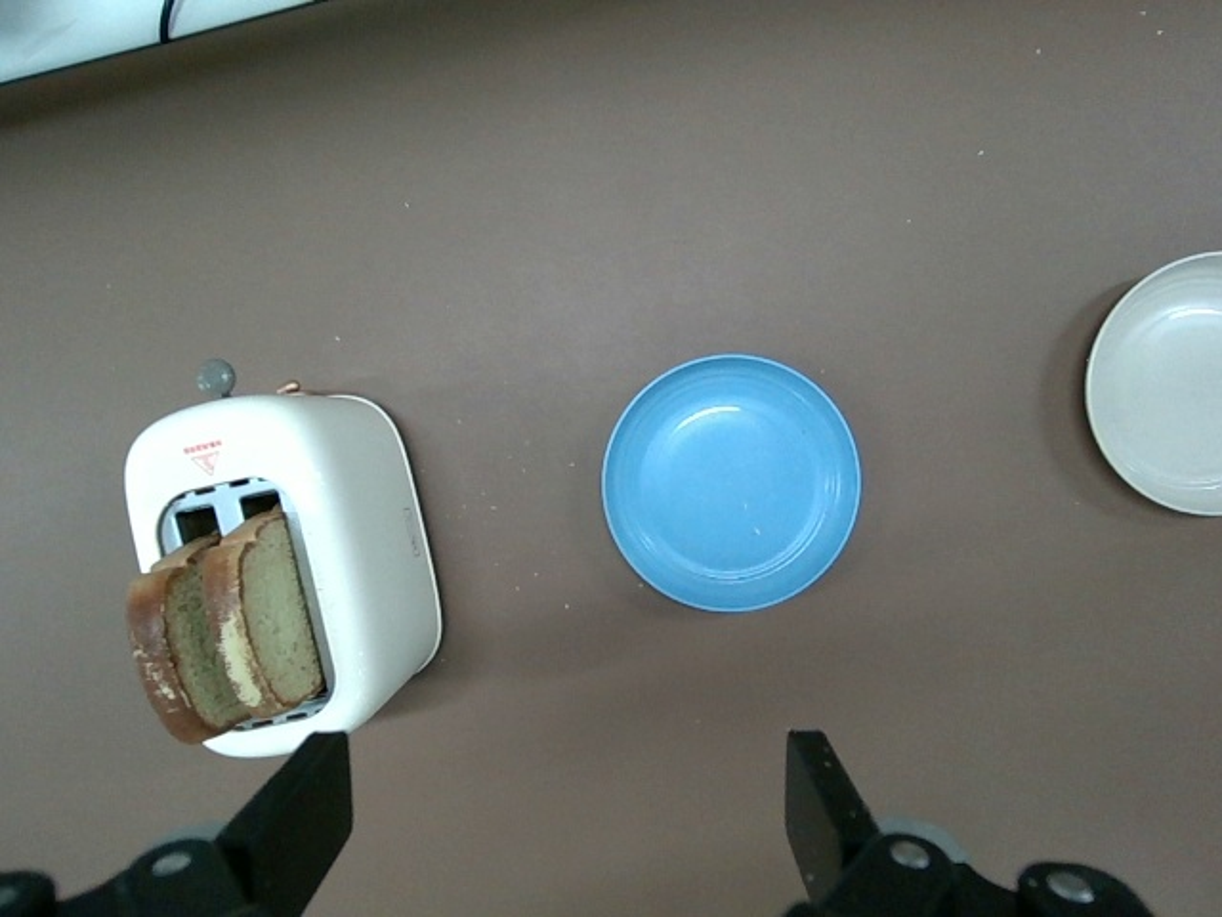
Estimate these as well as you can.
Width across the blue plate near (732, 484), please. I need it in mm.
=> roughly 200 mm
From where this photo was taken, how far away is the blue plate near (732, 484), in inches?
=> roughly 23.1 in
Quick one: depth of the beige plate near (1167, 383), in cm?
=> roughly 56.9 cm
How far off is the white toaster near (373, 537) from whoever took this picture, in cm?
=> roughly 48.9 cm
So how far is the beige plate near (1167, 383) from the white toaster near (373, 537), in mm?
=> roughly 604 mm
